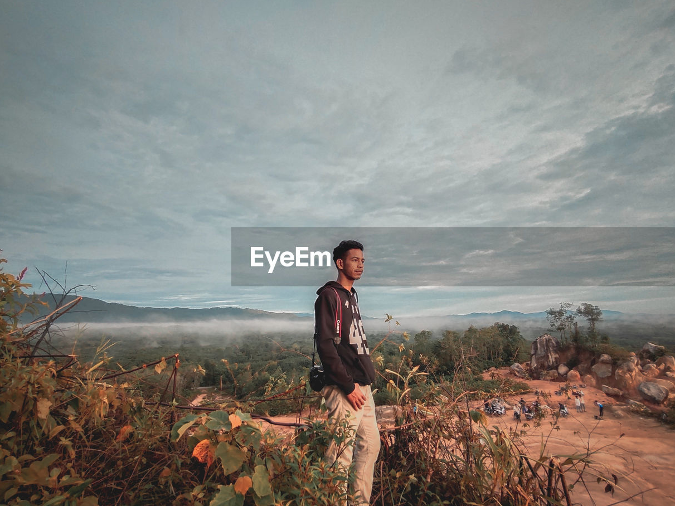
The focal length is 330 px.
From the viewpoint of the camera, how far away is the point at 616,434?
6.84 m

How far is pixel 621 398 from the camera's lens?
921 centimetres

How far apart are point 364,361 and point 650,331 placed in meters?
14.3

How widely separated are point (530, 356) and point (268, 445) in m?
14.6

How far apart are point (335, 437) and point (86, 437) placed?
4.49 ft

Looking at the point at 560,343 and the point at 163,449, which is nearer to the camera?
the point at 163,449

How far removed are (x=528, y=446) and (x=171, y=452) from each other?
21.0 ft

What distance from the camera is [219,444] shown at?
1300 millimetres

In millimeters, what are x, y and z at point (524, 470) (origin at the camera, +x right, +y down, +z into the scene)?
(1089, 1267, 1890)

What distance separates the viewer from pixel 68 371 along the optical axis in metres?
1.75

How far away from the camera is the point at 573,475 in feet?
15.8

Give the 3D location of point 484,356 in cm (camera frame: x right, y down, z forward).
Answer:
(537, 383, 1192)

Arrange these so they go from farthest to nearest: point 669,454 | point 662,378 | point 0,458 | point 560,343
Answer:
point 560,343 > point 662,378 > point 669,454 > point 0,458

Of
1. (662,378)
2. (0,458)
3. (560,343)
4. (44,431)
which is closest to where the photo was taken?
(0,458)

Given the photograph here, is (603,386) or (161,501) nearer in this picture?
(161,501)

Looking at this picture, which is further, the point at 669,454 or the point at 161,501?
the point at 669,454

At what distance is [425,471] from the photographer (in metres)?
2.50

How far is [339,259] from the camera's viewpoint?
2.99 metres

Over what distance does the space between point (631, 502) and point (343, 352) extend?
4.25m

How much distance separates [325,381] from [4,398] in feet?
5.85

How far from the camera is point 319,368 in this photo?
8.81 feet

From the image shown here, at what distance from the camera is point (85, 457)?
1653mm

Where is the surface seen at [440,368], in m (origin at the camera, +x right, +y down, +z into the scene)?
(3.07, 3.49, 9.79)
